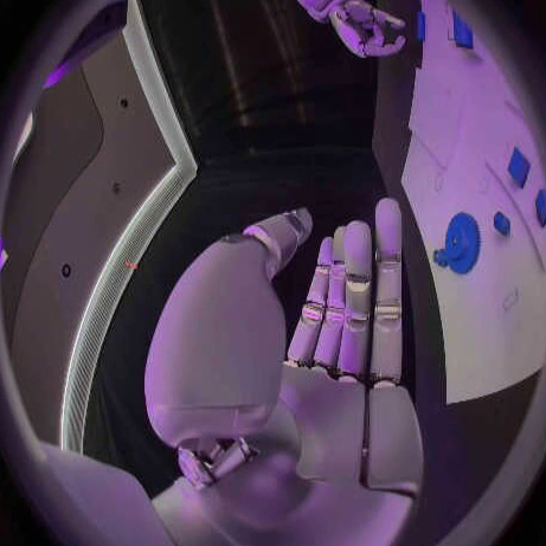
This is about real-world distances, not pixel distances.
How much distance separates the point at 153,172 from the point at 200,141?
0.50 metres

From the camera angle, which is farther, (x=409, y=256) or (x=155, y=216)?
(x=155, y=216)

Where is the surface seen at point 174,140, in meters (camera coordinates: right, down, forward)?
(-0.955, -1.018, 1.183)

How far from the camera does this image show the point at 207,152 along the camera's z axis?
1.18 m

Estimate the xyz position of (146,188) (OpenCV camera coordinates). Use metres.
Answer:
(-1.115, -0.586, 1.084)

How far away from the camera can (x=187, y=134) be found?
1.15m

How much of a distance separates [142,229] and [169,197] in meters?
0.34

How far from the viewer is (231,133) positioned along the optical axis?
95.2 cm

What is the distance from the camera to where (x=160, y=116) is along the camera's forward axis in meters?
1.03

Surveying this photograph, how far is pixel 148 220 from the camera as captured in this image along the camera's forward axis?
3.215 ft

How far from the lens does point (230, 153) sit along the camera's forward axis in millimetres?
1080

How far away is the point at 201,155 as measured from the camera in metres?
1.24

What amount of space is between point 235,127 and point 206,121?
297mm

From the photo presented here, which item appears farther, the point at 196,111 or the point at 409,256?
the point at 196,111

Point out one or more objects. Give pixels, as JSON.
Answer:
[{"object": "gear", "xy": [462, 242]}]

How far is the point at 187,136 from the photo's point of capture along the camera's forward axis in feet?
3.83

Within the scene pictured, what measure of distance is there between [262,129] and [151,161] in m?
1.09
